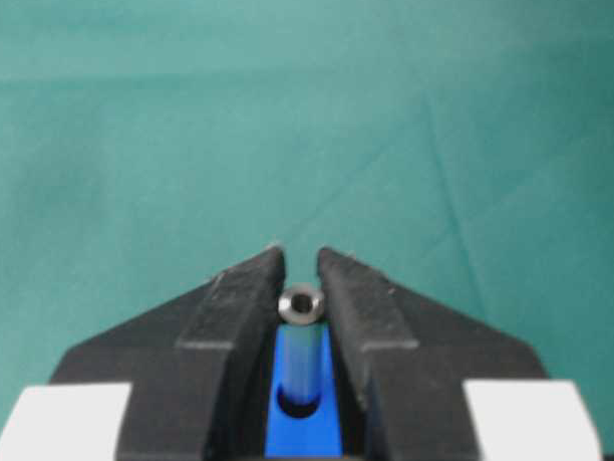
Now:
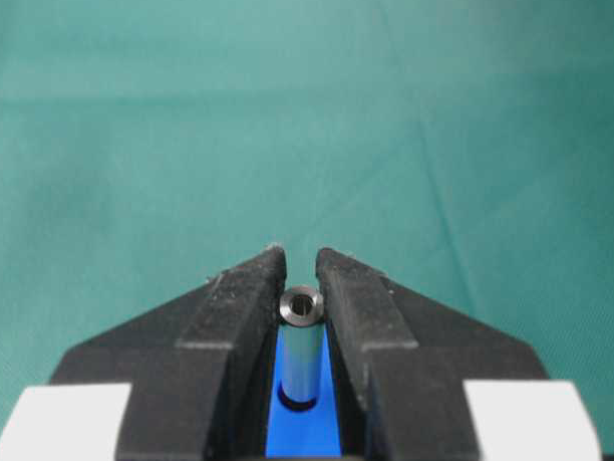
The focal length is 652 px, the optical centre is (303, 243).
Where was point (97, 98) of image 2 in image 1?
[87, 79]
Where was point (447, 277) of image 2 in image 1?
[453, 268]
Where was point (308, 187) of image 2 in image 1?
[308, 173]
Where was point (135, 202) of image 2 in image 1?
[128, 190]
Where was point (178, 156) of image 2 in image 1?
[172, 141]
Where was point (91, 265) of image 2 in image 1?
[83, 258]
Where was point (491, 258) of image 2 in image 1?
[498, 248]
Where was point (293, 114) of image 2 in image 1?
[292, 96]
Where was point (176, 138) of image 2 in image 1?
[170, 121]
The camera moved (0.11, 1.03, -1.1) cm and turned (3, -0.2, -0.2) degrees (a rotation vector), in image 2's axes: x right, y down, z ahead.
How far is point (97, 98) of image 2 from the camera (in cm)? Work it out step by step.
Same point in image 1: (87, 79)
Lens distortion: small
Without the rotation = (87, 79) rotated by (-3, 0.2, 0.2) degrees = (93, 114)
Shift in y = 114 - 98 = 16 px
Pixels from centre = 114 - 243 = -129 px
Depth = (focal length × move down - pixels from centre × move ahead) / shift = (652 × 1.03 - (-129) × (-1.1)) / 16 = (671.56 - 141.9) / 16 = 529.66 / 16 = 33.1 cm
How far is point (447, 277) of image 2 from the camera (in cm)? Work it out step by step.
Same point in image 1: (453, 268)
Lens distortion: small
Without the rotation = (453, 268) rotated by (-3, 0.2, 0.2) degrees = (456, 303)
Shift in y = 303 - 277 = 26 px
Pixels from centre = 303 - 243 = 60 px
Depth = (focal length × move down - pixels from centre × move ahead) / shift = (652 × 1.03 - 60 × (-1.1)) / 26 = (671.56 - (-66)) / 26 = 737.56 / 26 = 28.4 cm
